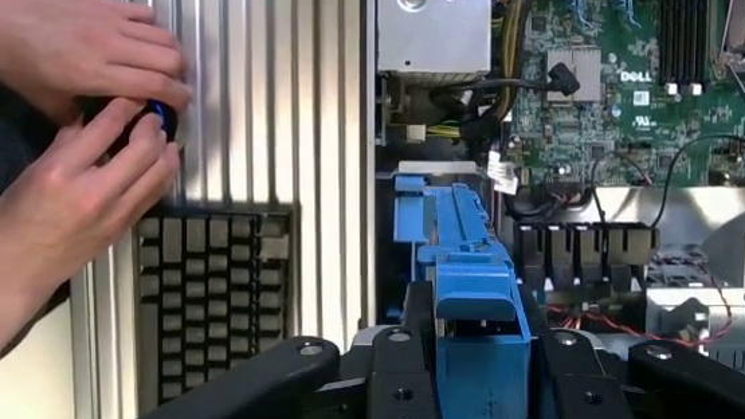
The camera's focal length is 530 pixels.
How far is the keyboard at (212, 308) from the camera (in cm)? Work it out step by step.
Actual size ~ 12.5 cm
Edges: (137, 310), (290, 306)
Size in pixels = sqrt((290 - 137)**2 + (310 - 306)**2) = 153 px
Depth = focal length * actual size / size in pixels = 530 * 12.5 / 153 = 43.3 cm
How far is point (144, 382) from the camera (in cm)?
43.8
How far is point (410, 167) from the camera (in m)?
0.305
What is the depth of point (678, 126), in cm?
44.8
